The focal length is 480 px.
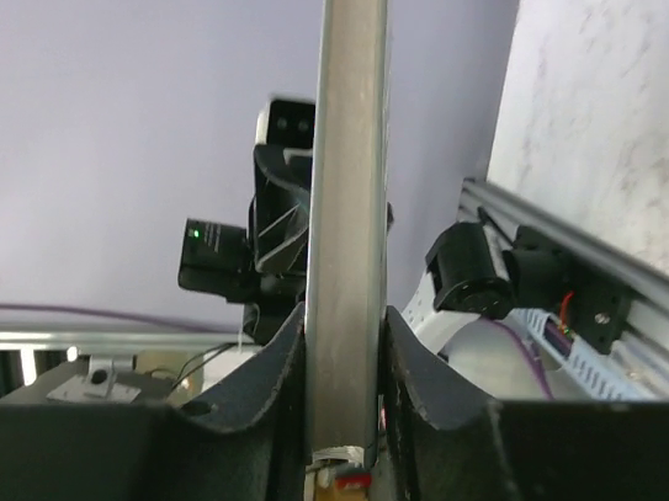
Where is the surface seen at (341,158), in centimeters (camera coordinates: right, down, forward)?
(0.2, -2.4, 12.6)

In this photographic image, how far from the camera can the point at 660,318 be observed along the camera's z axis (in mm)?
375

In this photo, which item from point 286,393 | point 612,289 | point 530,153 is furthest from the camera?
point 530,153

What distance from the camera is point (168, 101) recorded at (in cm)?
69.1

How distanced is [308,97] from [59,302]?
50.7cm

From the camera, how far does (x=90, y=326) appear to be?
0.789 metres

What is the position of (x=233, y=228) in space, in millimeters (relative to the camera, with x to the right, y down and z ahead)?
(-89, -20, 432)

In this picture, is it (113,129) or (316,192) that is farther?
(113,129)

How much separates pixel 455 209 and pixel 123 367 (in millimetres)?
610

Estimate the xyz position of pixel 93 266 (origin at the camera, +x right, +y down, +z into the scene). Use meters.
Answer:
(-0.376, 0.025, 0.760)

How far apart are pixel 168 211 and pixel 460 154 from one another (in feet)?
1.539

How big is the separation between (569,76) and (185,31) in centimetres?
49.9

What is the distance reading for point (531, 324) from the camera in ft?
1.862

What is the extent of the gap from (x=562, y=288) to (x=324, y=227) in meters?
0.427

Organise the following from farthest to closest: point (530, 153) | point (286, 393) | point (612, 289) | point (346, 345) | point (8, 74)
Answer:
point (8, 74) → point (530, 153) → point (612, 289) → point (346, 345) → point (286, 393)

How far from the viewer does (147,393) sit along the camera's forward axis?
84.6 cm

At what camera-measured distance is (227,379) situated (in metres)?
0.091

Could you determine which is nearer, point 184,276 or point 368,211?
point 368,211

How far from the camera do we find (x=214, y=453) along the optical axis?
1.82 inches

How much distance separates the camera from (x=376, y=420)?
0.116 m

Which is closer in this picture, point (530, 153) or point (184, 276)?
point (184, 276)

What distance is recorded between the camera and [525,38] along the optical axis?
0.605 m
